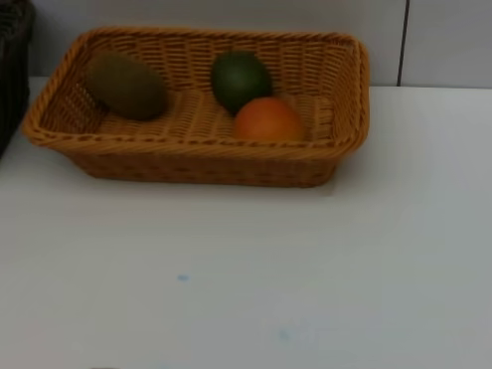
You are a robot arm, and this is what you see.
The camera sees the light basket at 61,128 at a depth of 21.5 inches.
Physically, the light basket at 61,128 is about 11.7 inches in length.
